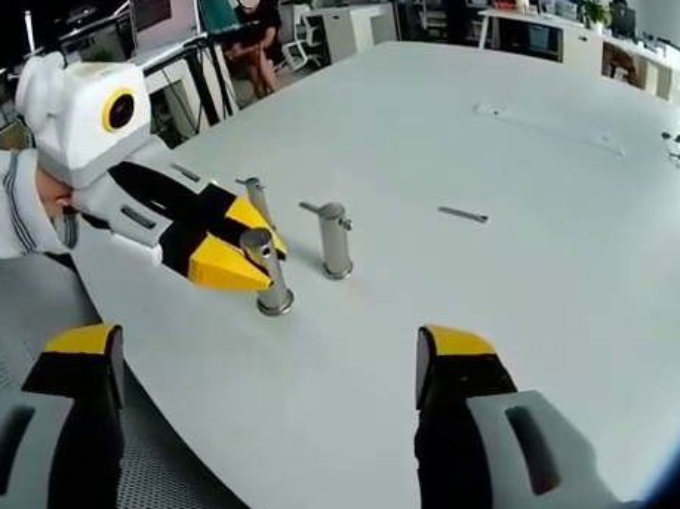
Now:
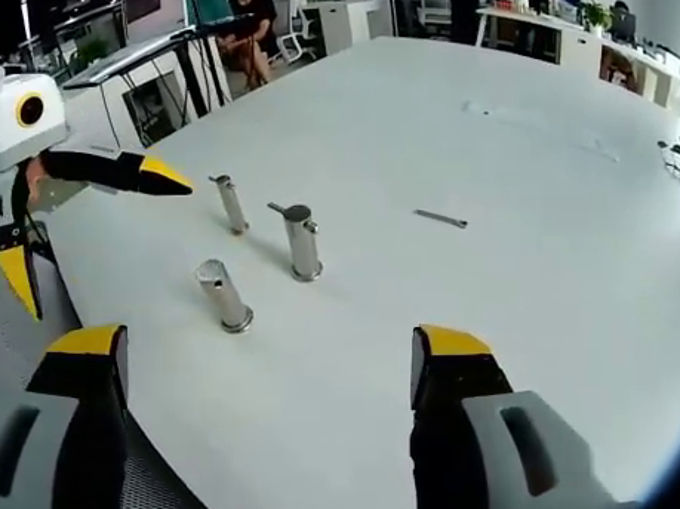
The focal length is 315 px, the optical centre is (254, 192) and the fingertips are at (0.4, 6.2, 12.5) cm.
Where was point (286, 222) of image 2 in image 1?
[320, 220]
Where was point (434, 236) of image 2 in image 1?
[455, 232]
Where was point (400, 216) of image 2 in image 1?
[422, 213]
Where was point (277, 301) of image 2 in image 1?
[312, 295]
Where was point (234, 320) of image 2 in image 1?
[275, 301]
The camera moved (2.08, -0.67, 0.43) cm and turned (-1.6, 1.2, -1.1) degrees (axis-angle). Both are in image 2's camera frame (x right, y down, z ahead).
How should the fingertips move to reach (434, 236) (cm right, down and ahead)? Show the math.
Match in image 1: (455, 232)
Lens distortion: too large to triangulate
Estimated depth ≈ 24.6 cm
Right of the camera ≈ 16.0 cm
Down from the camera ≈ 4.0 cm
Offset = (right, down, depth) - fingertips = (16.0, 4.0, 24.6) - (0.4, 6.2, 12.5) = (15.6, -2.2, 12.1) cm
Would closing now pinch that exact spot? no
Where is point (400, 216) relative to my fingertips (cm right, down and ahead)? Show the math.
Match in image 1: (422, 213)
Lens distortion: too large to triangulate
Estimated depth ≈ 27.7 cm
Right of the camera ≈ 13.9 cm
Down from the camera ≈ 2.4 cm
Offset = (right, down, depth) - fingertips = (13.9, 2.4, 27.7) - (0.4, 6.2, 12.5) = (13.5, -3.8, 15.2) cm
Would closing now pinch that exact spot? no
